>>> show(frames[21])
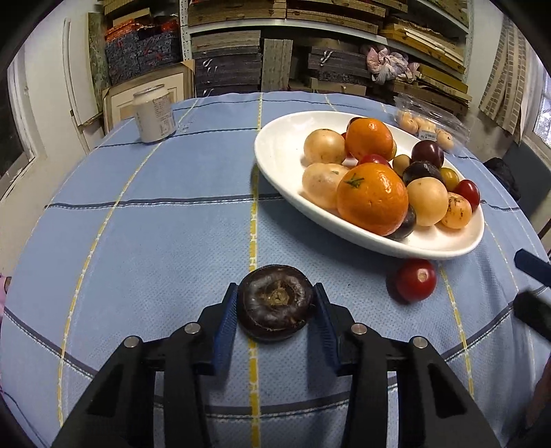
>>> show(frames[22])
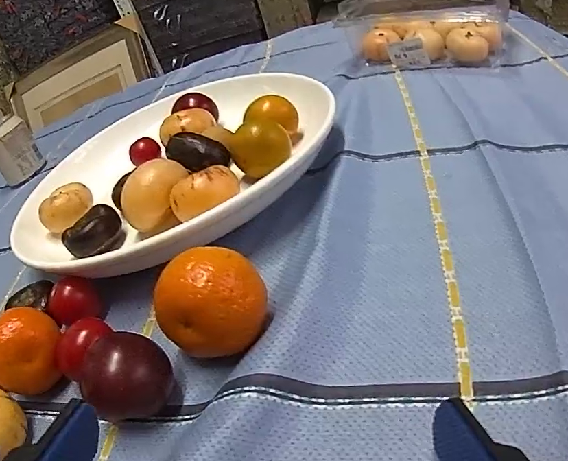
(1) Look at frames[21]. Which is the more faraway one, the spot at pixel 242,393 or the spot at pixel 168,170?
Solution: the spot at pixel 168,170
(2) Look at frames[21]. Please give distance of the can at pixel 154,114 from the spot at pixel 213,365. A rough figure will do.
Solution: approximately 33 cm
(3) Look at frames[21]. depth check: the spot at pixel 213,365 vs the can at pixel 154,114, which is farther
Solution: the can at pixel 154,114
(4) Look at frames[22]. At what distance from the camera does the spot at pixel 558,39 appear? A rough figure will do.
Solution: approximately 37 cm
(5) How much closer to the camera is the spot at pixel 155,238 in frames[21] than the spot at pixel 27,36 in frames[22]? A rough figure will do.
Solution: 121 cm
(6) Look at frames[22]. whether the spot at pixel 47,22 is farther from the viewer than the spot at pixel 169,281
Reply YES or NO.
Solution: YES
